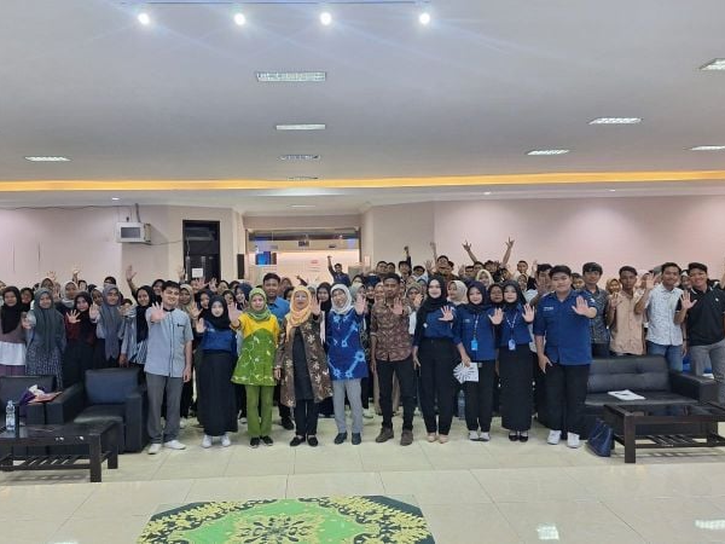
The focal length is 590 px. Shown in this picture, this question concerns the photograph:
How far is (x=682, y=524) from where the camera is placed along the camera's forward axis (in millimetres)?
3507

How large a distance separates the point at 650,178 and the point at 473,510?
409 inches

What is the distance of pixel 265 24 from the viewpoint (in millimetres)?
4036

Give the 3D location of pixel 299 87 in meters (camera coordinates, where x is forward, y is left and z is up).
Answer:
(5.41, 0.59, 1.70)

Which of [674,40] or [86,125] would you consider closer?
[674,40]

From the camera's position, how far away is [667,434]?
5397mm

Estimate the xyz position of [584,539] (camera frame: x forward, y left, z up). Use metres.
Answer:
(3.32, -1.23, -1.49)

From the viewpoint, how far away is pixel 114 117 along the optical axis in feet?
20.5

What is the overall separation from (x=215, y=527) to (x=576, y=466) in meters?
3.09

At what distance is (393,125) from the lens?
7.00 meters

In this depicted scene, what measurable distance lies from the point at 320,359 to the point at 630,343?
135 inches

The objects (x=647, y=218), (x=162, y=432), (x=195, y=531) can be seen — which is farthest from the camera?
(x=647, y=218)

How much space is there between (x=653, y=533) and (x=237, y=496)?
2609 millimetres

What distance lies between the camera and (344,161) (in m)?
9.48

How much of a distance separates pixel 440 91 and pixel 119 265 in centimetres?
942

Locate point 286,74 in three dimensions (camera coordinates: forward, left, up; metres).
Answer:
(5.06, 0.65, 1.70)

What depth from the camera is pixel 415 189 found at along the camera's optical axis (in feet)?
40.0

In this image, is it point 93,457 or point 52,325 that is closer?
point 93,457

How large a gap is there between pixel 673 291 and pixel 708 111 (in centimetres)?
207

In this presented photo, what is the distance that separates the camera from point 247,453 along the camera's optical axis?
219 inches

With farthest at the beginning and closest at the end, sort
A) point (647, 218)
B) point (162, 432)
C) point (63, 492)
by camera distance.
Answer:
point (647, 218) → point (162, 432) → point (63, 492)

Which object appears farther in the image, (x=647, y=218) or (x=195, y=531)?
(x=647, y=218)

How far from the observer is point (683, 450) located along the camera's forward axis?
5.29 m
